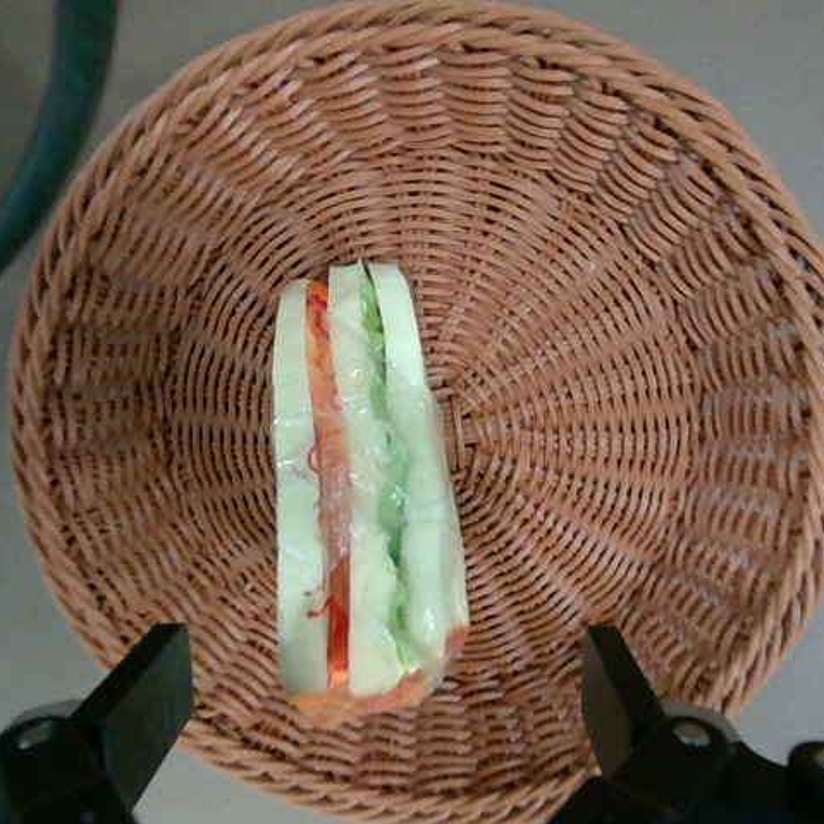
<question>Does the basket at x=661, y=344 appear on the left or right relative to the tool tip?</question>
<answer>right</answer>
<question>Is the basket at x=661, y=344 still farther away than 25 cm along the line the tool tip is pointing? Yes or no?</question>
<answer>no</answer>
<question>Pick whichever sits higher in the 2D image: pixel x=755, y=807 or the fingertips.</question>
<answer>the fingertips</answer>
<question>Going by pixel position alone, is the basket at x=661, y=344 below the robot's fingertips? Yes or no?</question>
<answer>no</answer>
